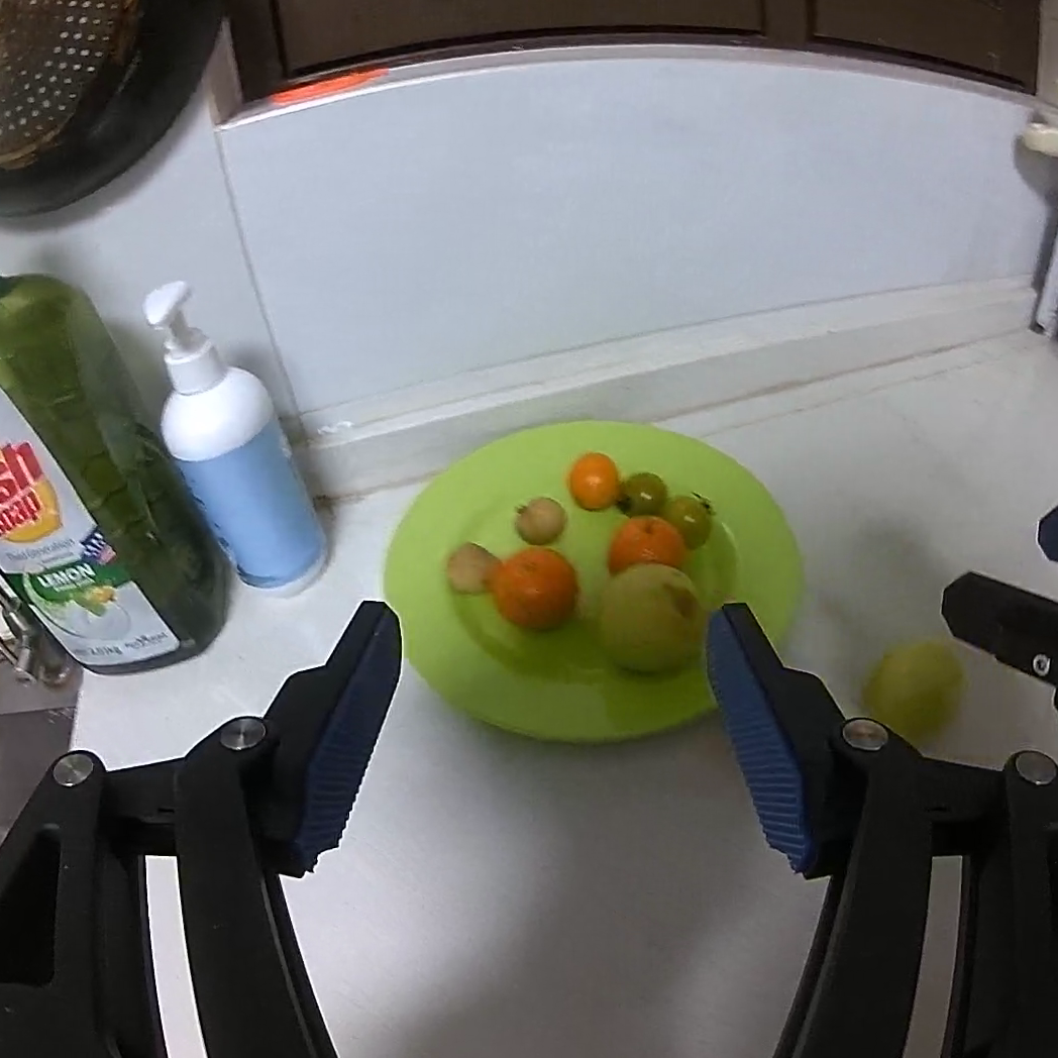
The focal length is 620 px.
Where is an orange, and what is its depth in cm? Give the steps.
Pixel: (535, 583)
Edge pixels: (496, 604), (575, 575)
Size in the image = √((575 - 496)² + (604 - 575)²) = 84 px
Physical size ≈ 4.1 cm
Distance = focal length × physical size / size in the image = 620 × 4.1 / 84 = 30.3 cm
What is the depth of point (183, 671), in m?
0.295
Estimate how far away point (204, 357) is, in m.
0.256
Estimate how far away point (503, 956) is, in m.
0.183
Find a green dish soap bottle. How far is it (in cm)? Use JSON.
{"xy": [46, 455], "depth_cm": 20.1}
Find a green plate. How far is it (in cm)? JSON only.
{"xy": [535, 683], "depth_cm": 27.4}
